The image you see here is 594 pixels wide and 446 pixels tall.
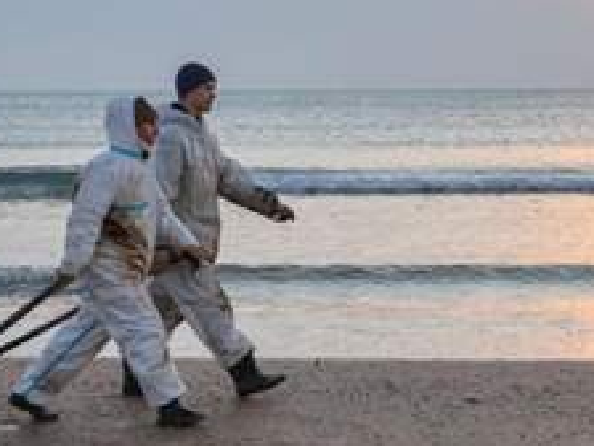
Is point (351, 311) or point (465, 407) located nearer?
point (465, 407)

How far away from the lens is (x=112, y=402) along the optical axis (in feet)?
29.1

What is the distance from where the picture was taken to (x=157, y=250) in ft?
27.6

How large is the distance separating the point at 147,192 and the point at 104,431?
1251 millimetres

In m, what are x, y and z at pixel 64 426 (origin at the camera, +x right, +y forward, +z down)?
(-1.21, 8.24, 1.06)

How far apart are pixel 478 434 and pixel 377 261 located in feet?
29.9

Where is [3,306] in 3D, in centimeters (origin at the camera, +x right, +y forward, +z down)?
(-254, 1375, 73)

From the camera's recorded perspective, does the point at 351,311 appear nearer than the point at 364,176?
Yes

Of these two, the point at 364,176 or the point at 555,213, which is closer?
the point at 555,213

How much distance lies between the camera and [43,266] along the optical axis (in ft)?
54.8

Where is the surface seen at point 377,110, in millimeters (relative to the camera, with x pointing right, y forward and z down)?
(3720, 70971, -5181)

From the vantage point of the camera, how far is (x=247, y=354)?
872cm

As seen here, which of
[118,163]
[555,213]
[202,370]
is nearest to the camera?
[118,163]

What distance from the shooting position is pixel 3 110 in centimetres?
7271

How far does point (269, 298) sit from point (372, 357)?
11.0ft

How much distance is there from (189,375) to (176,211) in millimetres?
1426

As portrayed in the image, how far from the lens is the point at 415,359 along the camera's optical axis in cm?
1040

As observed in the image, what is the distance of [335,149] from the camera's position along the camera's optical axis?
146 feet

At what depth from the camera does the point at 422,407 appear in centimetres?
858

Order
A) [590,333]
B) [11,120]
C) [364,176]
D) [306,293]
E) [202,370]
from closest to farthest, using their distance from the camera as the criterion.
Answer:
[202,370] < [590,333] < [306,293] < [364,176] < [11,120]

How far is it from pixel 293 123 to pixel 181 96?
52661mm

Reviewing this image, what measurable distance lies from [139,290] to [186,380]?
1550mm

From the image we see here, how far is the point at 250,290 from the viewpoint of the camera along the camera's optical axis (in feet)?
48.3
